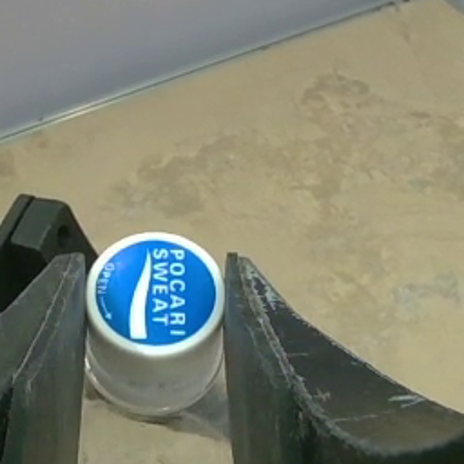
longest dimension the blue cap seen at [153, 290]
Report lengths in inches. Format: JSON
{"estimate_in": 1.4}
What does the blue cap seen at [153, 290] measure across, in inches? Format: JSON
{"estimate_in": 0.7}
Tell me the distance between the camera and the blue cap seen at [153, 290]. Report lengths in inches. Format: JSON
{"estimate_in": 5.3}
